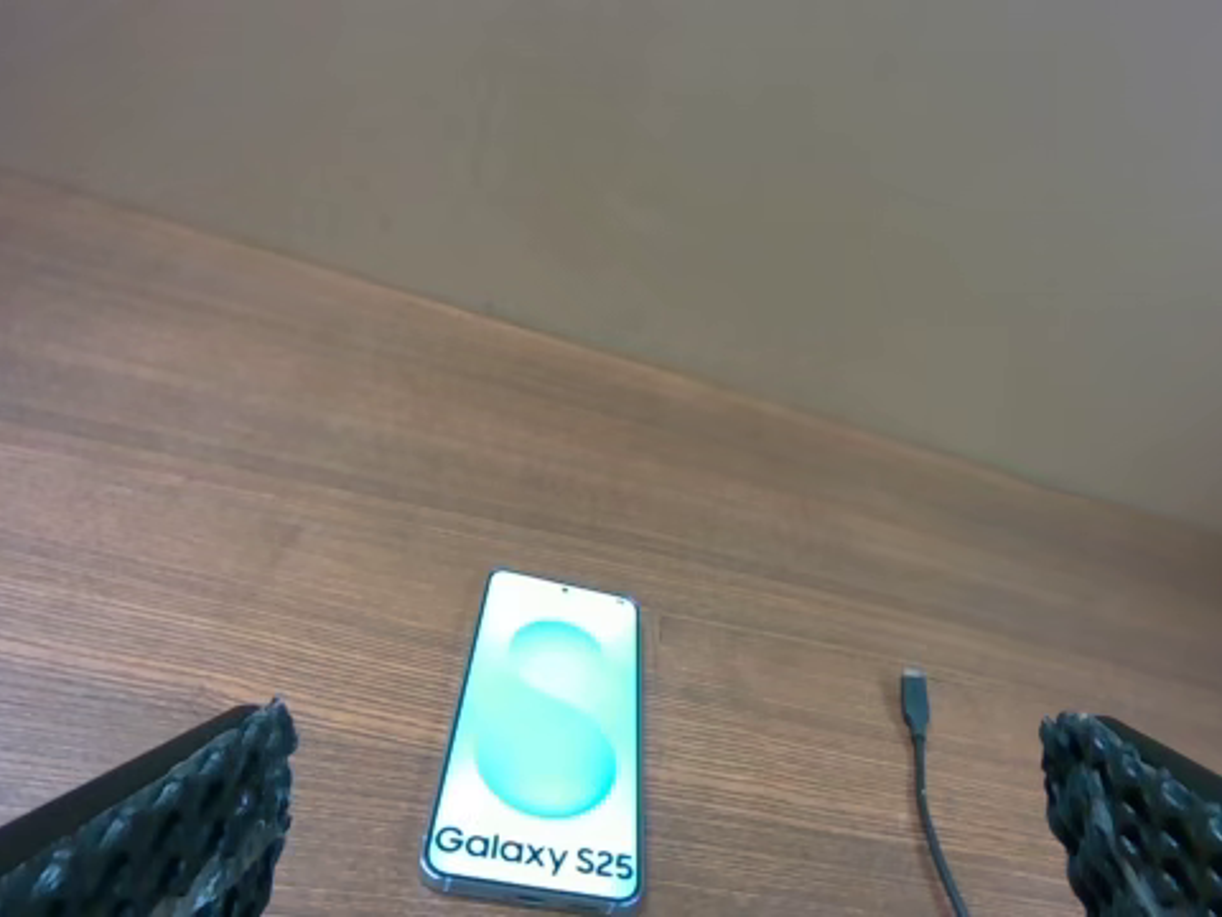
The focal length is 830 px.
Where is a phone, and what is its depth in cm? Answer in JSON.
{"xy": [533, 841], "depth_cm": 26.3}
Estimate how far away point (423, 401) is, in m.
0.478
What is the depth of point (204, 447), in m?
0.378
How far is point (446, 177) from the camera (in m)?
0.557
